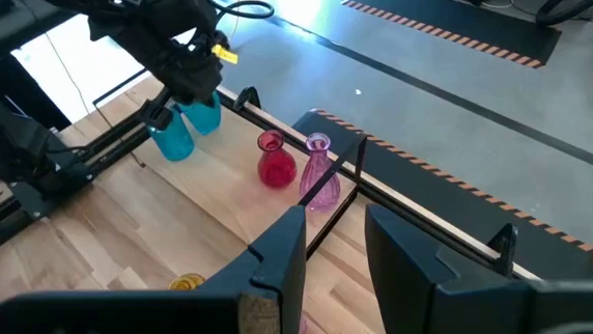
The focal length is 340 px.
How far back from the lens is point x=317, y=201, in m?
Its depth is about 0.549 m.
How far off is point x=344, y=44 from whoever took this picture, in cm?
The depth is 228.8 cm.
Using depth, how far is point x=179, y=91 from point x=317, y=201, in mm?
About 271 mm.
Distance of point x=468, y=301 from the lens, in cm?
5.1 cm from the camera.
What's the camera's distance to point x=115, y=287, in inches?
It's 22.2 in away.
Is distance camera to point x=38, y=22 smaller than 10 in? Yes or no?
No
